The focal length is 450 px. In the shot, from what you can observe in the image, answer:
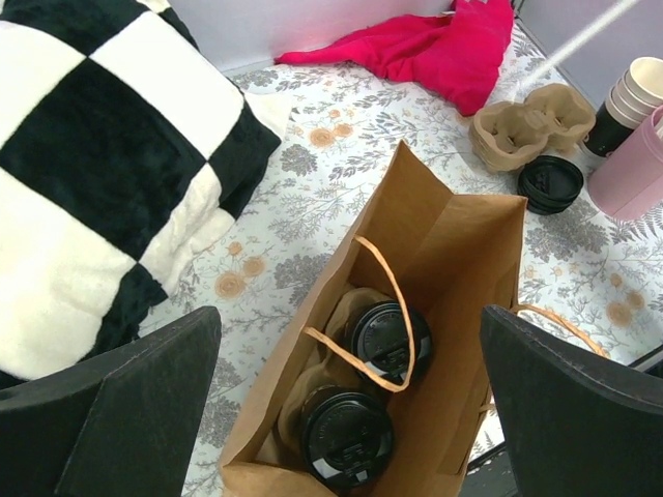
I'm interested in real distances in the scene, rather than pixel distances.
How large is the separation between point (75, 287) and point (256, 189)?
0.993 feet

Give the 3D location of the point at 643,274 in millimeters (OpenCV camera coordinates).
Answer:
(485, 41, 656)

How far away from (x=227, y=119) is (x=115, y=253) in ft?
0.723

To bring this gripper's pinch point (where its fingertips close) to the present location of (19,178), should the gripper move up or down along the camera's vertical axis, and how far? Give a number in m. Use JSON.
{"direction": "up", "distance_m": 0.083}

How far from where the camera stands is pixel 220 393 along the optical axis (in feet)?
1.802

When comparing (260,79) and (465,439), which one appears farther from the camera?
(260,79)

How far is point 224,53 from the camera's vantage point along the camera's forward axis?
30.53 inches

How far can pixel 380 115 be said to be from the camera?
0.765 m

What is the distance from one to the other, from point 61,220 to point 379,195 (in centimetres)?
30.6

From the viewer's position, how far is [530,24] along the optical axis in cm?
94.7

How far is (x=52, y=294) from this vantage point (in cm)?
42.5

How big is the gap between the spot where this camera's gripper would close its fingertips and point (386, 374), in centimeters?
31.4

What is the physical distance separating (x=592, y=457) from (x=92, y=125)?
19.93 inches

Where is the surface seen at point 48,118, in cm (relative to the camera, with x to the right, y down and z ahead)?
(-27.0, -12.4, 44.1)

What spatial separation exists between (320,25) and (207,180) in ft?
1.393

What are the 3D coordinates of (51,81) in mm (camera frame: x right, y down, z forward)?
(-273, -163, 451)

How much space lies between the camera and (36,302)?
416 millimetres

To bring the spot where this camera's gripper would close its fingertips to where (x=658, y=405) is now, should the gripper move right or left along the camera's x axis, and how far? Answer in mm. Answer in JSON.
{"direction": "right", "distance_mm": 40}

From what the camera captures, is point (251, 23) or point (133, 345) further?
point (251, 23)

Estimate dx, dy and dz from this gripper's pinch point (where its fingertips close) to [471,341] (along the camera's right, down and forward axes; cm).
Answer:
(10.4, 5.3, 19.5)

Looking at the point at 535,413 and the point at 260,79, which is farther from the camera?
the point at 260,79

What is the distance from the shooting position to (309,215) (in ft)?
2.191

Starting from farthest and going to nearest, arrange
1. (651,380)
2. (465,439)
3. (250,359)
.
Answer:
(250,359) > (465,439) > (651,380)

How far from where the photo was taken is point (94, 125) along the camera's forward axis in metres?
0.464

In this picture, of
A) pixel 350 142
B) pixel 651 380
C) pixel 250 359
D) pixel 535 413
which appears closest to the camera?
pixel 651 380

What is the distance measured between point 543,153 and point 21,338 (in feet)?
2.508

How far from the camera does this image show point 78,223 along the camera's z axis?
17.53 inches
